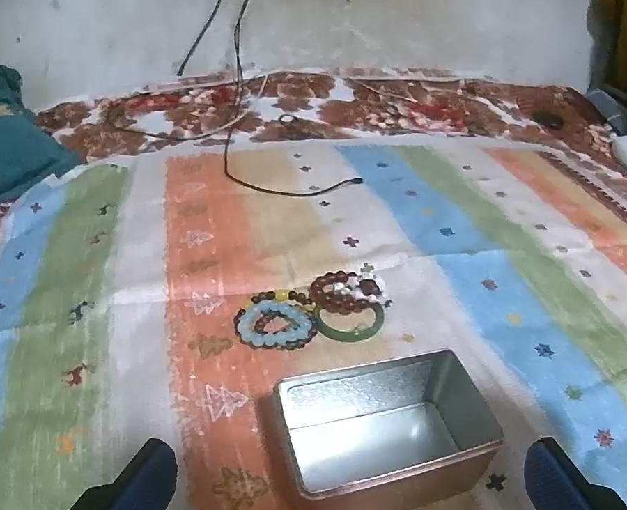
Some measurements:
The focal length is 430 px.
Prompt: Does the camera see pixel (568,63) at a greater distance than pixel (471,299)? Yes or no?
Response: Yes.

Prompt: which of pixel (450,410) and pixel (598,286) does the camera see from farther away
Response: Pixel (598,286).

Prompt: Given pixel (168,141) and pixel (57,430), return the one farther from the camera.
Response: Pixel (168,141).

